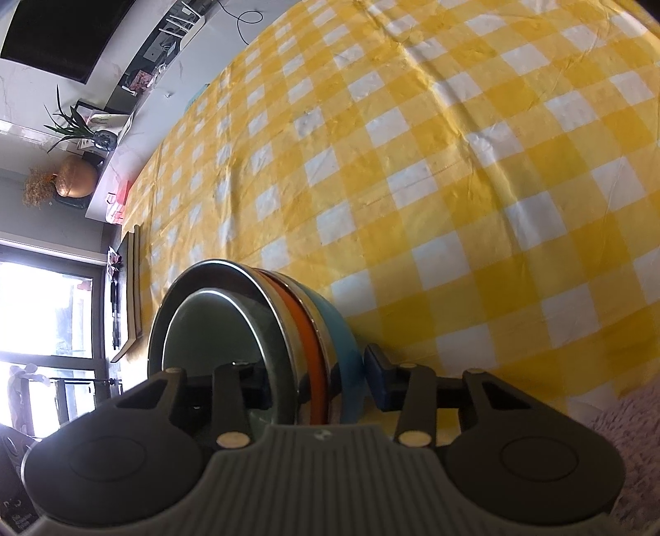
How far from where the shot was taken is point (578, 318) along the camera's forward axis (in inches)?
4.55

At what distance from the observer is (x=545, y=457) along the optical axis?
0.043 meters

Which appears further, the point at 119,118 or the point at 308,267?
the point at 119,118

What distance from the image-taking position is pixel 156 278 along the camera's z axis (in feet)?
1.305

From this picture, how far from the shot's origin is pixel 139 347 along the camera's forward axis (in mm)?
412

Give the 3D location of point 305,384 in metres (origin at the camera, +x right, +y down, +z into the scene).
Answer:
(-0.007, 0.038, 0.106)

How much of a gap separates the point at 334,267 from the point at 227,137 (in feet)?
0.800

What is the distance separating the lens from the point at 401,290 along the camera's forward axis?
180mm

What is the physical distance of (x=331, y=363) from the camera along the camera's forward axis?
11.8cm

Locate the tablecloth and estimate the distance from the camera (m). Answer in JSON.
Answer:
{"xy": [453, 165], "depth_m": 0.170}

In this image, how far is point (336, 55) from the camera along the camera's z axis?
250mm

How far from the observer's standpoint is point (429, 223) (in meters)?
0.176

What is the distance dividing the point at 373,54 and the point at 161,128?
1.647 meters

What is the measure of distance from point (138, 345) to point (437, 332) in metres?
0.444

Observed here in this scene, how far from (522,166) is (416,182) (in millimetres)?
69

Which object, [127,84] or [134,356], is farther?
[127,84]

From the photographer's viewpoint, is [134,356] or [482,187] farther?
[134,356]

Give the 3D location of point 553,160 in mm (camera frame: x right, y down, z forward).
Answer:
(130, -67, 131)
